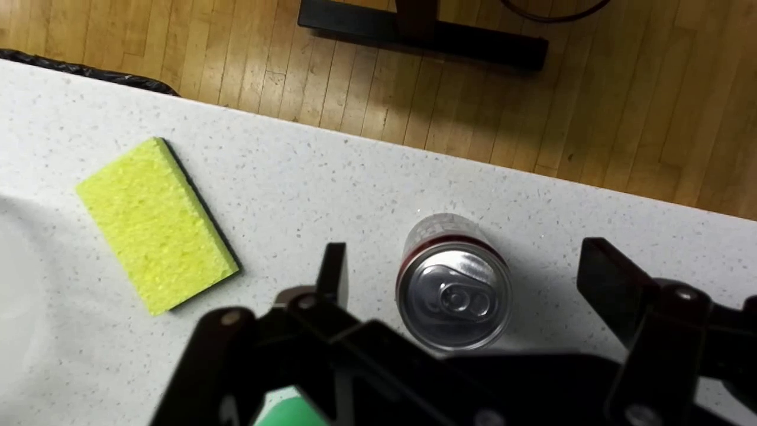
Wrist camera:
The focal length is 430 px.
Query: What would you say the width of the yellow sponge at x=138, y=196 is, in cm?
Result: Approx. 7.2 cm.
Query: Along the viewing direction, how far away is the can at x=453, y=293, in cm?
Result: Approx. 19.9 cm.
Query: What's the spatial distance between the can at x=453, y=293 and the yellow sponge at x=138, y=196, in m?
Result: Approx. 0.235 m.
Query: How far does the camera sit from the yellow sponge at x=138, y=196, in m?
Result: Approx. 0.305 m.
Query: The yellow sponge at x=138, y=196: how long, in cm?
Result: Approx. 10.9 cm.
